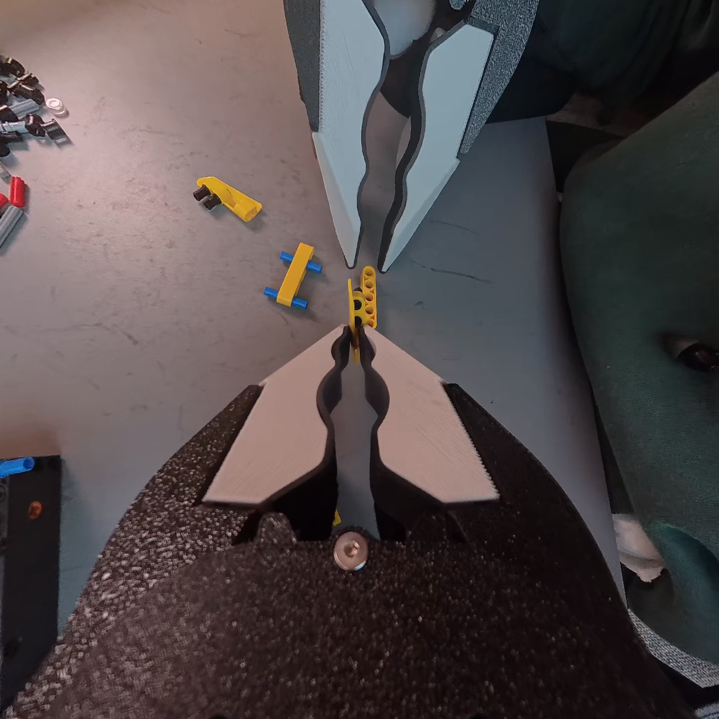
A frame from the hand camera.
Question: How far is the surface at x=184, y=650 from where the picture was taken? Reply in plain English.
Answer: In this image, the depth of the surface at x=184, y=650 is roughly 4.1 cm.

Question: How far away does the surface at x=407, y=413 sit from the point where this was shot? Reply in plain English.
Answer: The depth of the surface at x=407, y=413 is 8.6 cm.

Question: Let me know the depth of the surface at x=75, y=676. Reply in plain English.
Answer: The depth at the surface at x=75, y=676 is 4.1 cm.

